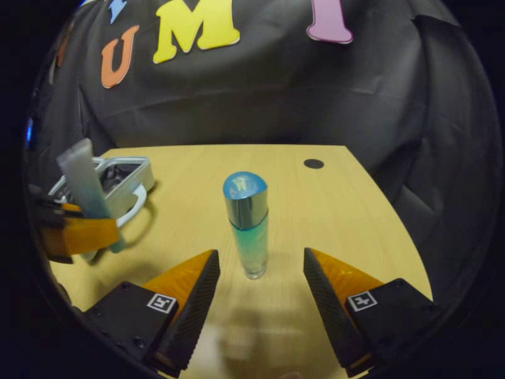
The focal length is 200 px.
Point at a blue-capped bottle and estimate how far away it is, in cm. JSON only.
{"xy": [243, 188], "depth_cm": 15.2}
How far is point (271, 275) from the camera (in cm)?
22.4
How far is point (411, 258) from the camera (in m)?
0.207
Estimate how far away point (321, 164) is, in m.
0.510
